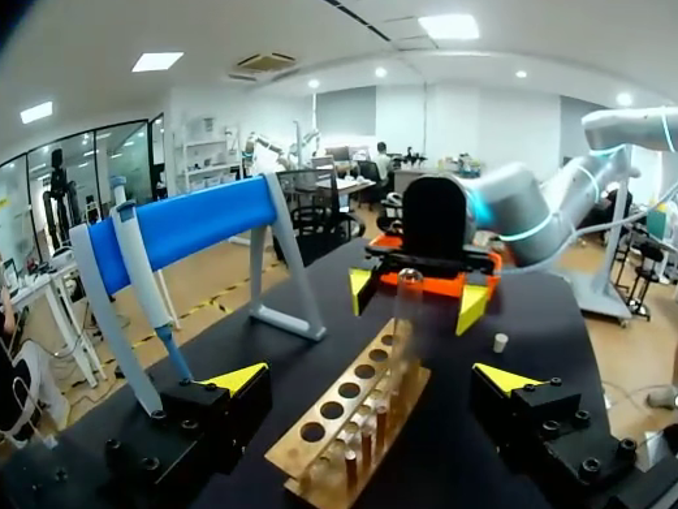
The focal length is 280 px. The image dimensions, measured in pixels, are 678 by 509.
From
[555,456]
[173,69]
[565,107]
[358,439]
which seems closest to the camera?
[555,456]

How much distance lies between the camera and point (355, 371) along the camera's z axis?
0.274 m

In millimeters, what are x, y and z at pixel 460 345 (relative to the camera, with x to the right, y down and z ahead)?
(198, 151, 409)

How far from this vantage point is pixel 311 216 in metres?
1.978

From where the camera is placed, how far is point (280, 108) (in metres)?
5.194

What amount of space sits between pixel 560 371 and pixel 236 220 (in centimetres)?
53.3

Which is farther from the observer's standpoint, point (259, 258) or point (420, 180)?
point (259, 258)

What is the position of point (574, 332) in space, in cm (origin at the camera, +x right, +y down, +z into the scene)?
(46.0, 15.1, 38.2)

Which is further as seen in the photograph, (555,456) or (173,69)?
(173,69)

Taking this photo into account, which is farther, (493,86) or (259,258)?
(493,86)

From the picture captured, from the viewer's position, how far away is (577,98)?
291.4 cm

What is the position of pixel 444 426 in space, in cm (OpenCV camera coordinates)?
(12.3, 20.9, 27.1)

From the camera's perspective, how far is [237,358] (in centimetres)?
40.8

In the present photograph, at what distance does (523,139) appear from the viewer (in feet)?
12.333

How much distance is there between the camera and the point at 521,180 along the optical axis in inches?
12.59

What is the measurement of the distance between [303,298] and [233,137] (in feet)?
16.411

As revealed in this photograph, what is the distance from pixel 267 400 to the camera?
0.106m

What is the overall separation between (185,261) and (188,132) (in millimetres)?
2362

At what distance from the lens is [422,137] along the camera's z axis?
15.687 feet

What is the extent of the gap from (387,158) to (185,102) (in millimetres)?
3666

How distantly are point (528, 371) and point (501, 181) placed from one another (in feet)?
0.966

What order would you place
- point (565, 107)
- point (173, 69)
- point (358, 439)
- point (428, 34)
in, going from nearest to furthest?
point (358, 439) → point (428, 34) → point (173, 69) → point (565, 107)

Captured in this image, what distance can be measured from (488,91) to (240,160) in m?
4.684
